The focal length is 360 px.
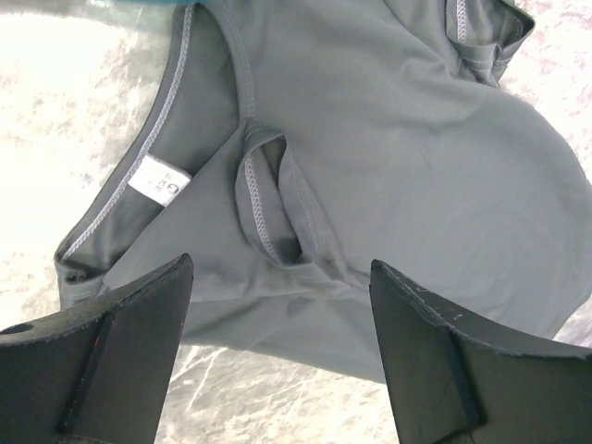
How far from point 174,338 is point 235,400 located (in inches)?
8.94

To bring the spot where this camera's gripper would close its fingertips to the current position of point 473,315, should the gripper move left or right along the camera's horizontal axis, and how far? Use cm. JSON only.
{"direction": "right", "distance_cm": 5.1}

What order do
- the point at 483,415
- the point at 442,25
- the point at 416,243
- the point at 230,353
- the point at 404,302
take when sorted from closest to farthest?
the point at 483,415, the point at 404,302, the point at 442,25, the point at 230,353, the point at 416,243

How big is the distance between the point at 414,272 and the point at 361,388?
0.141 m

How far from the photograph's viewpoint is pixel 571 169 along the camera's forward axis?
38.1cm

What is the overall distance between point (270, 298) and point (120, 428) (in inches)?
8.09

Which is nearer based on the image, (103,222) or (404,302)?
(404,302)

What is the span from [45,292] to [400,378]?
8.80 inches

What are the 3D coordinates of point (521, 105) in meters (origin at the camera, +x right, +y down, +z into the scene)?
(0.202, -0.106, 0.319)

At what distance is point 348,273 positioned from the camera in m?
0.316

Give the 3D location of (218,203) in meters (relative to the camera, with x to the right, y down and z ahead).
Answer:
(-0.052, -0.014, 0.248)

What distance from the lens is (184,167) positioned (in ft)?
0.756

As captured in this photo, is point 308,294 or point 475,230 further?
point 475,230

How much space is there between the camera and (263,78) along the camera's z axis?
22.8cm

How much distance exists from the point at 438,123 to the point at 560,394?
0.915ft

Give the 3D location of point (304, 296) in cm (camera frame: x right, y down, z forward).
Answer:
(0.9, 6.1, 30.8)

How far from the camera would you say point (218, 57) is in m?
0.214

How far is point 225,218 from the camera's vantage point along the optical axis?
9.99 inches

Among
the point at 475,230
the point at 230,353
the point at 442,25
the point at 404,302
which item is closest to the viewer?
the point at 404,302

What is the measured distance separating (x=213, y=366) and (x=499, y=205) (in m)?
0.310

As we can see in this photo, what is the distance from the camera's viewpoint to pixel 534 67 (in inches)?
12.18

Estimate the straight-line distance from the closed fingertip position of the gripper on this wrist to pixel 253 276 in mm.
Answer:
136

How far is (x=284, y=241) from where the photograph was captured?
27.6 cm

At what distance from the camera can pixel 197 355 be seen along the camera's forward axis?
0.289m

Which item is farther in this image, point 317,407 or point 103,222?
point 317,407

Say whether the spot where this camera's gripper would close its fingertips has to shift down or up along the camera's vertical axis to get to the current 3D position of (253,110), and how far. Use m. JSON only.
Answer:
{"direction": "up", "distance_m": 0.091}

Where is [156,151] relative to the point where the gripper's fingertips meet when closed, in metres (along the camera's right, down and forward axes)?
(-0.078, -0.062, 0.071)
